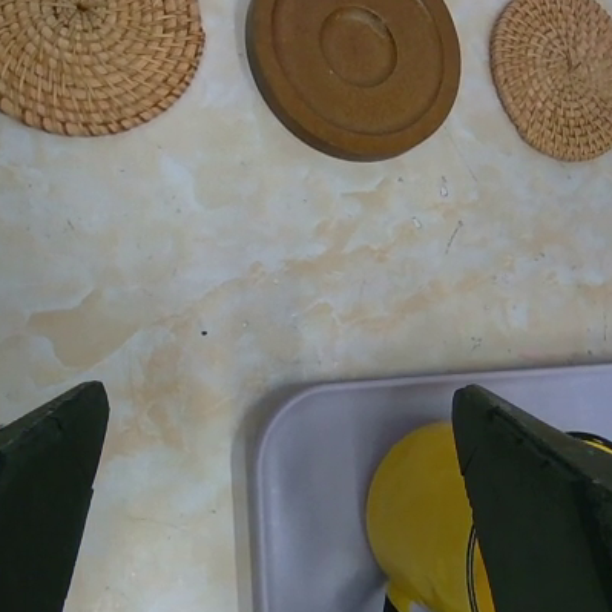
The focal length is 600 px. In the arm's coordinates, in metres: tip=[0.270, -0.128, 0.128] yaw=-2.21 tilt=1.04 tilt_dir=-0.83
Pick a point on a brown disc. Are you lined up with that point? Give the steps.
Brown disc: pixel (352, 34)
Going straight down, the gripper lands at: (202, 403)
Error right in the image ≈ 0.067 m
Error up in the image ≈ 0.175 m
Image right, in the arm's axes = (cos(yaw), sin(yaw)) = (cos(-2.21), sin(-2.21)) = (-0.597, -0.803)
Image up, in the arm's axes = (-sin(yaw), cos(yaw)) = (0.803, -0.597)
Move = error right × image right + error up × image up = 0.067 × (-0.597, -0.803) + 0.175 × (0.803, -0.597) = (0.101, -0.158) m
New position = tip + move = (0.270, -0.128) + (0.101, -0.158) = (0.371, -0.286) m
Distance to move = √(0.101² + (-0.158)²) = 0.188 m
Lined up (within 0.02 m)? 0.188 ≥ 0.02, so no
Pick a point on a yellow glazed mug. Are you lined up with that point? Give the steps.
Yellow glazed mug: pixel (419, 517)
Going straight down, the gripper lands at: (202, 403)
Error right in the image ≈ 0.077 m
Error up in the image ≈ -0.044 m
Image right, in the arm's axes = (cos(yaw), sin(yaw)) = (cos(-2.21), sin(-2.21)) = (-0.597, -0.803)
Image up, in the arm's axes = (-sin(yaw), cos(yaw)) = (0.803, -0.597)
Move = error right × image right + error up × image up = 0.077 × (-0.597, -0.803) + (-0.044) × (0.803, -0.597) = (-0.081, -0.036) m
New position = tip + move = (0.270, -0.128) + (-0.081, -0.036) = (0.189, -0.164) m
Distance to move = √((-0.081)² + (-0.036)²) = 0.089 m
Lined up (within 0.02 m)? 0.089 ≥ 0.02, so no
